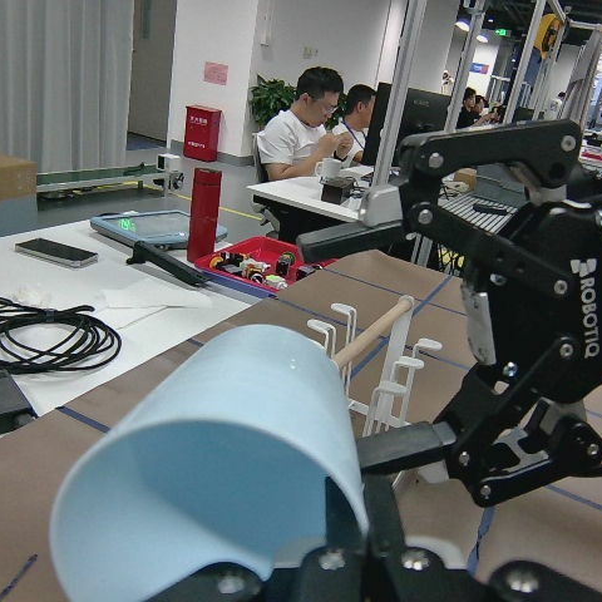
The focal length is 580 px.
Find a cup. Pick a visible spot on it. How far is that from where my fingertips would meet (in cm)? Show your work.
Where the fingertips would meet: at (366, 512), depth ≈ 16.0 cm
Cup: at (213, 473), depth ≈ 19.0 cm
Ahead = object depth - fingertip depth = 19.0 - 16.0 = 3.0 cm
Right of the fingertips ≈ -4.8 cm
Down from the fingertips ≈ -0.2 cm
Total distance = √(ahead² + right² + down²) = √(3.0² + (-4.8)² + (-0.2)²) = 5.7 cm
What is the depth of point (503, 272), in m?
0.20
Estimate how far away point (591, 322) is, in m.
0.22
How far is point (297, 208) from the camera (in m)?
2.21
